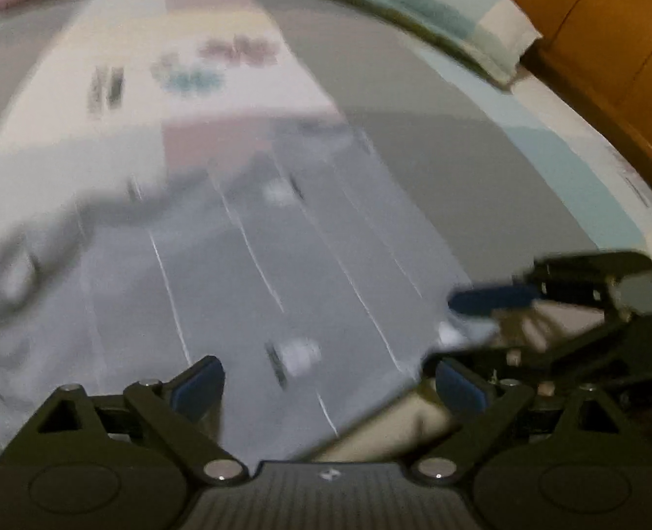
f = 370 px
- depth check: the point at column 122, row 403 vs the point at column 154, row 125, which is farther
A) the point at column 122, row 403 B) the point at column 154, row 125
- B
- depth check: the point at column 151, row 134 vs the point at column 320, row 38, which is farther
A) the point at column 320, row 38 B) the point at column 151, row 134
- A
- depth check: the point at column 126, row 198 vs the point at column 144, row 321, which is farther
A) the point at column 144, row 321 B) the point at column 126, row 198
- B
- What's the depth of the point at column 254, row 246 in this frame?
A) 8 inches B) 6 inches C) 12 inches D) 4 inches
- A
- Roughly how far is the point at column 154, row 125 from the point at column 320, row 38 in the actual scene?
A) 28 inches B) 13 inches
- B
